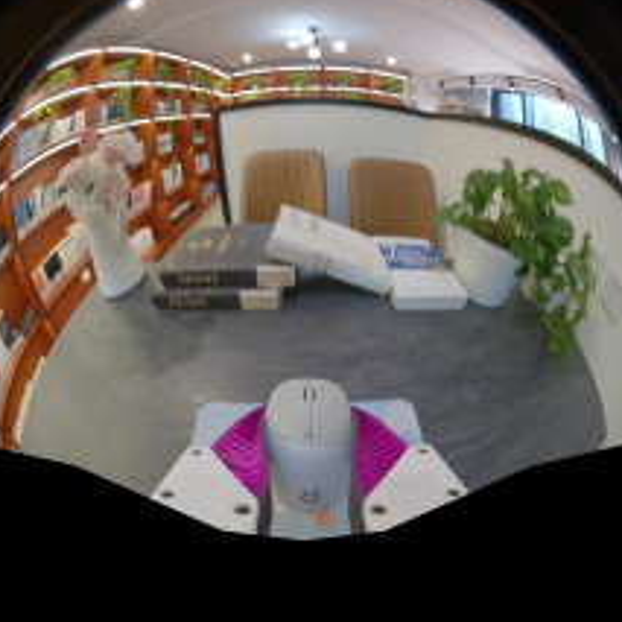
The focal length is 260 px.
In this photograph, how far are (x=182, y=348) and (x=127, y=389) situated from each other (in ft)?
0.362

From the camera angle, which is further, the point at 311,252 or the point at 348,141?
the point at 348,141

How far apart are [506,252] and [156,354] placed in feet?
1.873

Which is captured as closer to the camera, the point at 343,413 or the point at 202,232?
the point at 343,413

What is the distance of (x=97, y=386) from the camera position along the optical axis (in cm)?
27.4

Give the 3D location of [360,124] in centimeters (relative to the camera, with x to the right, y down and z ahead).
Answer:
(26.1, -95.1, 102.5)

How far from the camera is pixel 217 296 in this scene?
39.1 centimetres

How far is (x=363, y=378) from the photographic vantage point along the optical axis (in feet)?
1.013

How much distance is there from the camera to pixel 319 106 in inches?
38.24

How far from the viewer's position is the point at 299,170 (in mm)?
1083

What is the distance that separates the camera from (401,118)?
0.979 meters

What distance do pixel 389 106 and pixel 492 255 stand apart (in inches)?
44.88

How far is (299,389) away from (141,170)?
2603 millimetres

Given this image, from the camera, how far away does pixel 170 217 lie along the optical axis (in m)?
2.269

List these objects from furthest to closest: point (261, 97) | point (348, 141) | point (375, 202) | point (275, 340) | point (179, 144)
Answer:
point (261, 97) → point (179, 144) → point (348, 141) → point (375, 202) → point (275, 340)

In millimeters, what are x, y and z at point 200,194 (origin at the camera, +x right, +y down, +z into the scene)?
(-1452, -1539, 2884)

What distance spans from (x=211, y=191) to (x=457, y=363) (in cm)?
398.5

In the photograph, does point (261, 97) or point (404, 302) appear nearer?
point (404, 302)

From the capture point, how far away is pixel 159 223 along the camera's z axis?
2.062m

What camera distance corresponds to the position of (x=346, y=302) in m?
0.418

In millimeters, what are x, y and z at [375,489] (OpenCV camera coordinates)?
(23, 62, 70)

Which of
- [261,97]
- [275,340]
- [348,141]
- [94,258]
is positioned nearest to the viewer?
[275,340]

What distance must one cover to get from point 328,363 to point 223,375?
138mm
